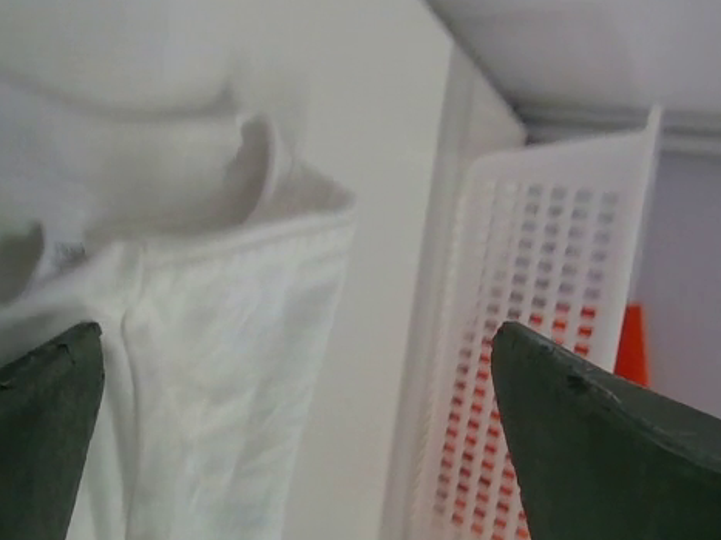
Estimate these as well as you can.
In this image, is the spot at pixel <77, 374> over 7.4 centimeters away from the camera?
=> yes
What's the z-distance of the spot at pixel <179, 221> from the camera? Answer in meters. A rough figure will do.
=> I'd estimate 0.17 meters.
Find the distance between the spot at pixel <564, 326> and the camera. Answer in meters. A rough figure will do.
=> Looks like 0.40 meters.
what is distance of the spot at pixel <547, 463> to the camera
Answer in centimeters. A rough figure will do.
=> 12 centimeters, roughly.
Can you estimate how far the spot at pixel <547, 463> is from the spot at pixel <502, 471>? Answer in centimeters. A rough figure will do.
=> They're about 32 centimeters apart.
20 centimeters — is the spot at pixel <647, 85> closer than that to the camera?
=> no
